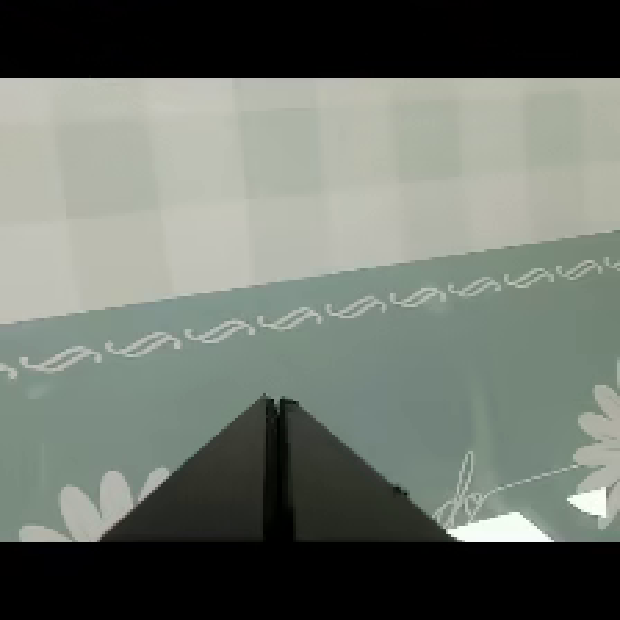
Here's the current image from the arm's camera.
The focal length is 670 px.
Prompt: Camera-to-spot at pixel (89, 228) range? Round it.
Response: 11 inches from the camera.

Prompt: Camera-to-spot at pixel (59, 280) range? Round it.
Response: 11 inches from the camera.

Prompt: Camera-to-spot at pixel (541, 305) range? Round it.
Response: 15 inches from the camera.

Prompt: Camera-to-spot at pixel (549, 239) range? Round it.
Response: 14 inches from the camera.

Prompt: Camera-to-spot at pixel (455, 485) range? Round it.
Response: 14 inches from the camera.

Prompt: Camera-to-spot at pixel (220, 280) range? Round it.
Response: 12 inches from the camera.

Prompt: How far are the spot at pixel (549, 239) and the spot at pixel (89, 228) from each other? Round it.
Response: Around 10 inches.

Prompt: What's the camera depth reading for the spot at pixel (78, 524)? Round it.
Response: 11 inches.

